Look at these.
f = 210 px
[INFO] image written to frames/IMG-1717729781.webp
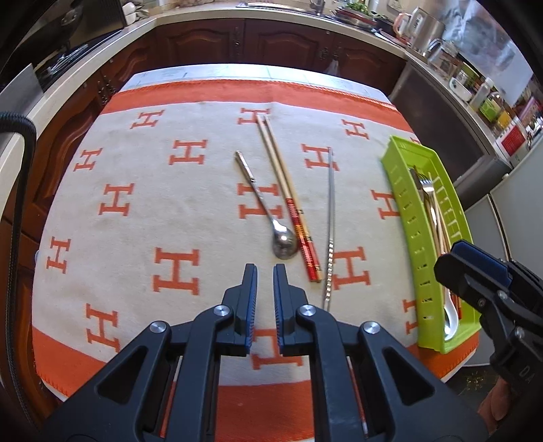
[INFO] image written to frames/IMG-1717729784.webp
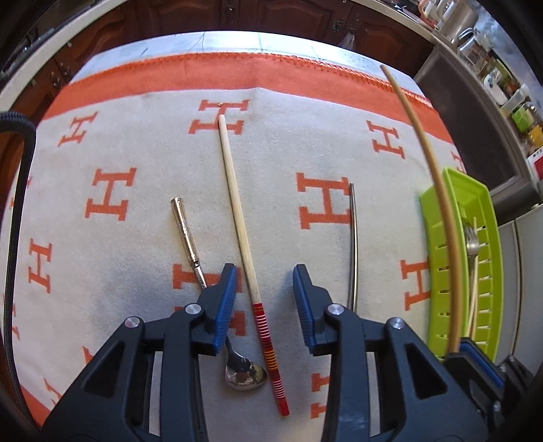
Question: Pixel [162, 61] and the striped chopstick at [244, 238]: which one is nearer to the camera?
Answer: The striped chopstick at [244, 238] is closer.

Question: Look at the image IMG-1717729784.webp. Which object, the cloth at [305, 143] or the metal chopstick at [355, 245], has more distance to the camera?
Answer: The cloth.

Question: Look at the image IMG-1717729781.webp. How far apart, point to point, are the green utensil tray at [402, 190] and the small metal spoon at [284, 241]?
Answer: approx 16.9 cm

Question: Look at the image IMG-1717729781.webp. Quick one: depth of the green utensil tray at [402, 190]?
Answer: The green utensil tray at [402, 190] sits about 22.6 cm away.

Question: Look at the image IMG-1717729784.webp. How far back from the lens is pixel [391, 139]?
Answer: 18.1 cm from the camera.

